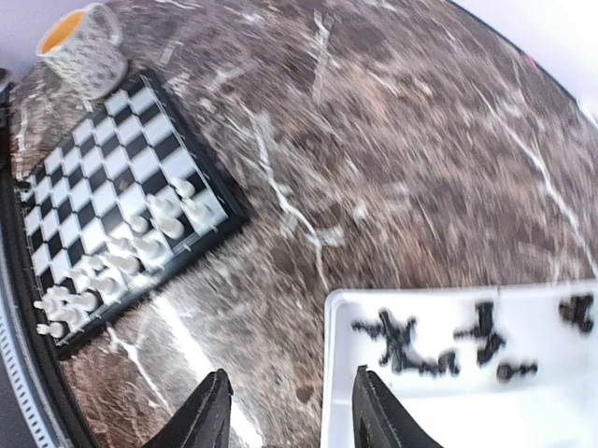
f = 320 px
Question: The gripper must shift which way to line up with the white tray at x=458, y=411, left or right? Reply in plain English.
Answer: To line up with the white tray at x=458, y=411, the gripper must shift right.

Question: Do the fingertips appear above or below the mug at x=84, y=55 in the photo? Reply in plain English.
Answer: The fingertips appear below the mug at x=84, y=55 in the photo.

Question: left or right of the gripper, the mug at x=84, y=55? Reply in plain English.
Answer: Relative to the gripper, the mug at x=84, y=55 is on the left.

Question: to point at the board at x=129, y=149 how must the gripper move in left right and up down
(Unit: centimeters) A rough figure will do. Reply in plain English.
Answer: For the TCP to aim directly at the board at x=129, y=149, the required in-plane correction is 19 cm to the left and 2 cm up.

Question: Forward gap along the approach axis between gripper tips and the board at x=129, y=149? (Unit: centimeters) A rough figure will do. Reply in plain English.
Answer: Along where the gripper points, the separation between its tips and the board at x=129, y=149 is 28 cm.

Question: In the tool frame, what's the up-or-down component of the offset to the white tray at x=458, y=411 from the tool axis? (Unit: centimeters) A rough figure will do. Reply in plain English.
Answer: To line the gripper up with the white tray at x=458, y=411 in its own frame, it must move 15 cm down.

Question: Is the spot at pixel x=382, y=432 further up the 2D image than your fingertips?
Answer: No.

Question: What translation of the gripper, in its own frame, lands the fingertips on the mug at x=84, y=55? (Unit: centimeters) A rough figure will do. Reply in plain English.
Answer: The fingertips will meet the mug at x=84, y=55 after a gripper-frame move of 27 cm to the left, 15 cm up and 32 cm forward.

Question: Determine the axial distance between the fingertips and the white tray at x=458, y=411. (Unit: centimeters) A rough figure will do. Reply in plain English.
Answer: The forward distance from the fingertips along the gripper's axis to the white tray at x=458, y=411 is 6 cm.

